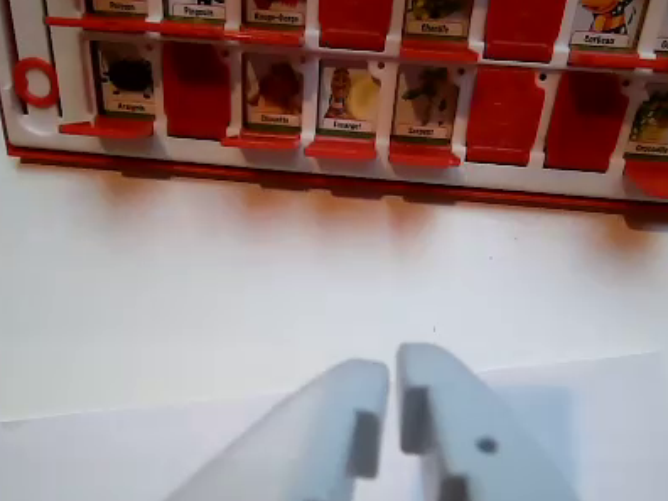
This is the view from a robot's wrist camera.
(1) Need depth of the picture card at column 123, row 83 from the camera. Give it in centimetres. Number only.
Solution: 24.0
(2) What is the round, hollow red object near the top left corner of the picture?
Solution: a red ring
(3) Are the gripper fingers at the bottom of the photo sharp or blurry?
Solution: blurry
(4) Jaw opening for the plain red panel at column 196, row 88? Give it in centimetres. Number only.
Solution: 2.7
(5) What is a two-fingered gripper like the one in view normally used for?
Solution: grasping and picking up objects
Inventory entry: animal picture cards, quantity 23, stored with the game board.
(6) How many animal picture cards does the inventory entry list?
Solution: 23
